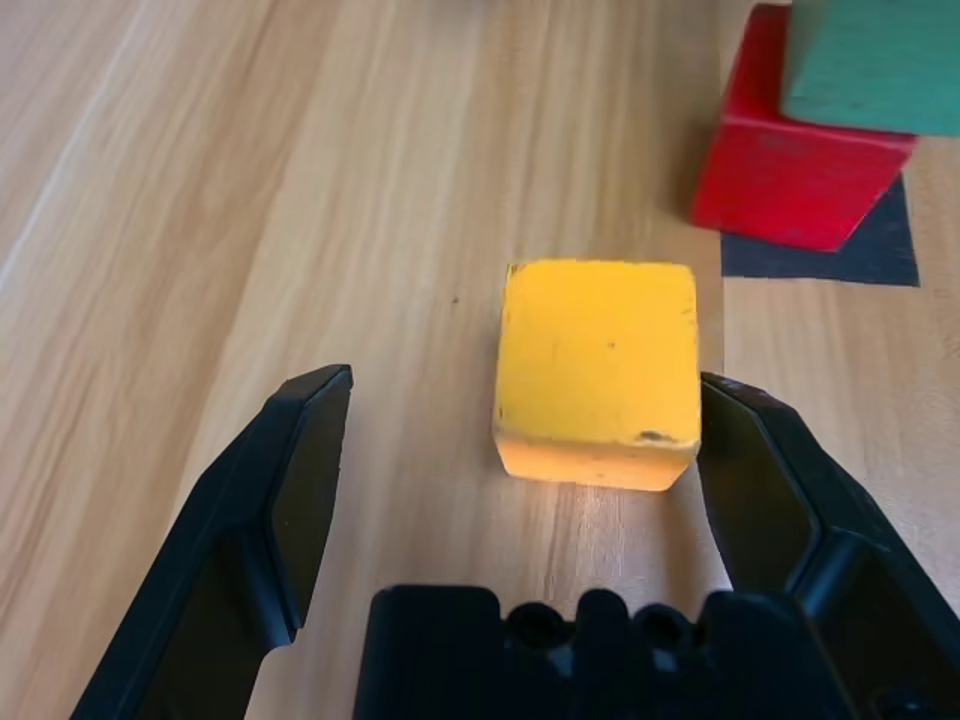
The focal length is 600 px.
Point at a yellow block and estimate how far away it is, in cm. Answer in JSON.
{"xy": [600, 368], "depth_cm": 11.6}
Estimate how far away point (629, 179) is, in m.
0.183
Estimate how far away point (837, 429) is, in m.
0.146
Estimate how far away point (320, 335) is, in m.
0.176
